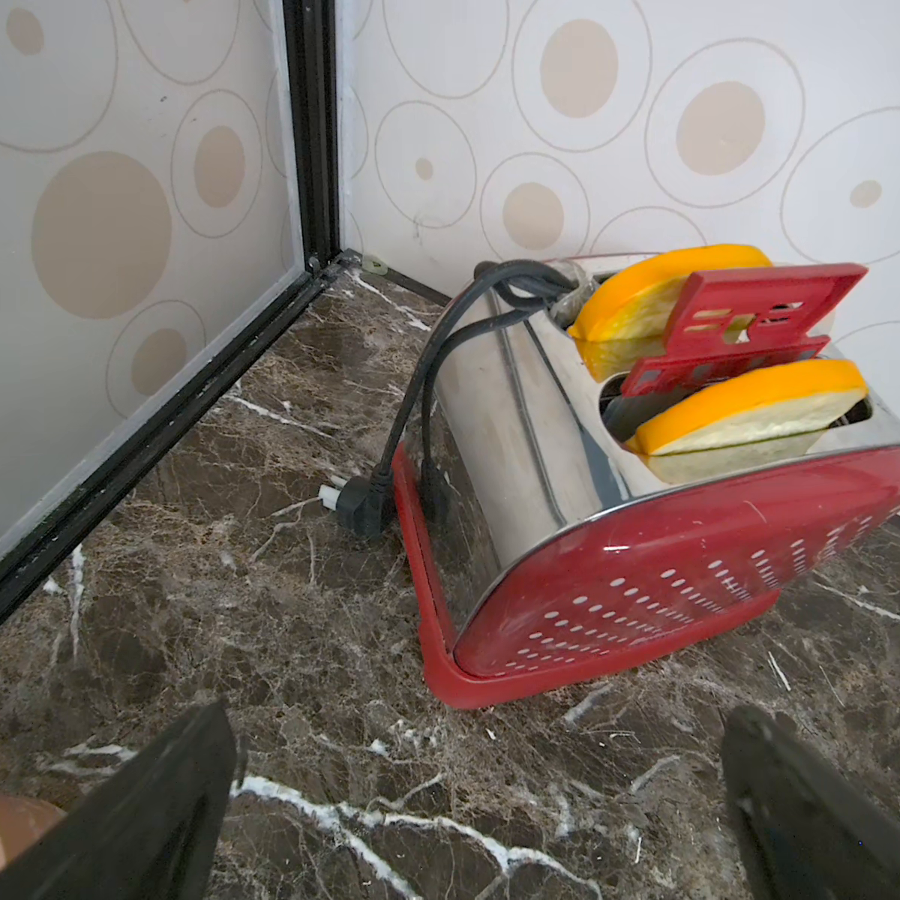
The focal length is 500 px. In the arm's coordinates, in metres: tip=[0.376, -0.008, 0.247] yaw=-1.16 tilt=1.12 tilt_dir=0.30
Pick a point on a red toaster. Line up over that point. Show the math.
Red toaster: at (651, 544)
Going straight down, the gripper lands at: (378, 810)
Error right in the image ~ 0.082 m
Error up in the image ~ 0.070 m
Image right, in the arm's axes = (cos(yaw), sin(yaw)) = (cos(-1.16), sin(-1.16)) = (0.399, -0.917)
Image up, in the arm's axes = (-sin(yaw), cos(yaw)) = (0.917, 0.399)
Move = error right * image right + error up * image up = 0.082 * (0.399, -0.917) + 0.070 * (0.917, 0.399) = (0.097, -0.047) m
Goal = tip + move = (0.376, -0.008) + (0.097, -0.047) = (0.473, -0.055) m
Distance to move = sqrt(0.097**2 + (-0.047)**2) = 0.108 m
Lined up before the move (within 0.02 m)? 0.108 >= 0.02, so no
